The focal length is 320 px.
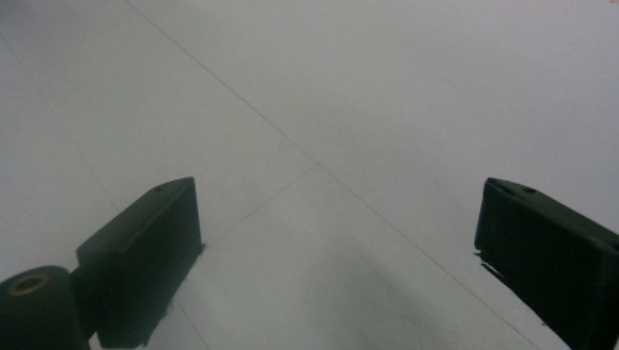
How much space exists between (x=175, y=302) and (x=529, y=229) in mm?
128

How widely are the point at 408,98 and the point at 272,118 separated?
8.9 cm

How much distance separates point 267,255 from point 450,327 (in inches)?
3.20

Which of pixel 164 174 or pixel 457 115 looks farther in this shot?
pixel 457 115

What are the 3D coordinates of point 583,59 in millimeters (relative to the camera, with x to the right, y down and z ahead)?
(201, -85, 231)

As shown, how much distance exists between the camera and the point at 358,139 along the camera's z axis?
185 millimetres

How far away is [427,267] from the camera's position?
0.463 ft

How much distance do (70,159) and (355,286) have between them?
16.6 centimetres

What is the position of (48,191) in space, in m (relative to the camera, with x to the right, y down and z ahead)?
(-0.134, 0.009, 0.162)

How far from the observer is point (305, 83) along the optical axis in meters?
0.212

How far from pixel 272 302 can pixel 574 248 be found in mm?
104

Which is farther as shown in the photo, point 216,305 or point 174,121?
point 174,121

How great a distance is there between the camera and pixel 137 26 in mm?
248

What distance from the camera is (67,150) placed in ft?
0.582

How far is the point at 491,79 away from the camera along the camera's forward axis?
0.714 ft

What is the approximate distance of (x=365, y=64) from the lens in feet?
0.739

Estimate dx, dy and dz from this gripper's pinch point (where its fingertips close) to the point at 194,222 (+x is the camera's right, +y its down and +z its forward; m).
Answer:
(-0.042, 0.008, -0.019)

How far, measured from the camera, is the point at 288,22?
255 mm

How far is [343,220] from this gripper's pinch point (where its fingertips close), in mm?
46

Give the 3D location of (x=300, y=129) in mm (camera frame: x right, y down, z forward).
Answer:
(-5, -27, 189)

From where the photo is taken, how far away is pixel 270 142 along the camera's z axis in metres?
0.183

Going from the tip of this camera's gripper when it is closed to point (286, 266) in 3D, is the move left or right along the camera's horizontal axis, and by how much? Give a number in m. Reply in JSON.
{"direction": "left", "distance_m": 0.019}

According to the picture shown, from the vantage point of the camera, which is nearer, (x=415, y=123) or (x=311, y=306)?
(x=311, y=306)

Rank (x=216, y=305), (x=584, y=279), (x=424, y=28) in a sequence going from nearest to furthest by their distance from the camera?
1. (x=584, y=279)
2. (x=216, y=305)
3. (x=424, y=28)

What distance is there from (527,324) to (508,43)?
20.9 cm

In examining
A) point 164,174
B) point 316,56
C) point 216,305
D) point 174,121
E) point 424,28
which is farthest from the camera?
point 424,28

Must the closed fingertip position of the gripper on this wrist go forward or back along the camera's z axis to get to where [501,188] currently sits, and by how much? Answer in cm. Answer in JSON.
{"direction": "back", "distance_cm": 3.0}
